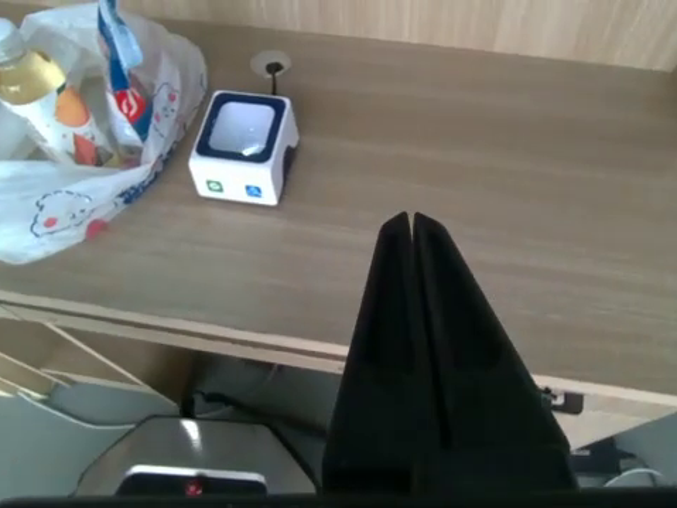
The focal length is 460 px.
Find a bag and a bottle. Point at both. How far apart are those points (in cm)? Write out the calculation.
Bag: at (14, 207), depth ≈ 44.5 cm
Bottle: at (24, 77), depth ≈ 43.1 cm
Offset across the image ≈ 12.3 cm
Depth offset = 44.5 − 43.1 = 1.4 cm
Distance = √(offset across the image² + depth offset²) = √(12.3² + 1.4²) = 12.4 cm
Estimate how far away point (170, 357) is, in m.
1.048
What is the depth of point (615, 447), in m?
1.132
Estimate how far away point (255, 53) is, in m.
0.681
